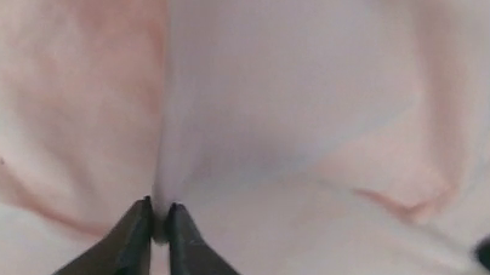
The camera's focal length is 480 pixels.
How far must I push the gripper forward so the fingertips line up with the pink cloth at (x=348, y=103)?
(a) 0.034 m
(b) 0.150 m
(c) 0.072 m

c

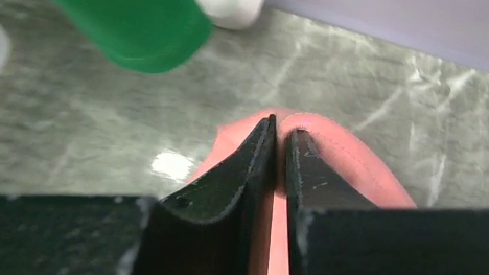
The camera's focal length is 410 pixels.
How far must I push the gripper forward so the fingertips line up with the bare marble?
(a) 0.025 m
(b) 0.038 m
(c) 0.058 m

c

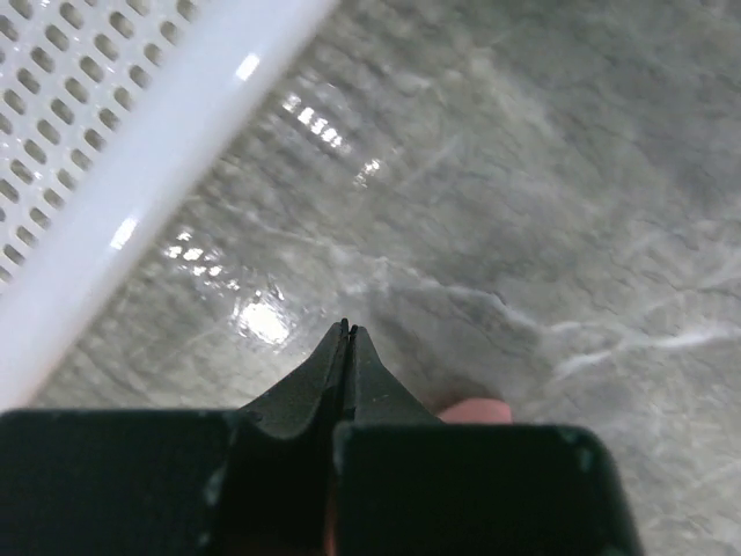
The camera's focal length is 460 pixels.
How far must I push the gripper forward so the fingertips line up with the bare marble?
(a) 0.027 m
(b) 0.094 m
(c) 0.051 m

c

